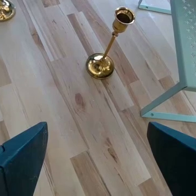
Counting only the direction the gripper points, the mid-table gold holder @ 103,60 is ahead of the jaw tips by 30.4 centimeters.
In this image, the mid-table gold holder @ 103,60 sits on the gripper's right.
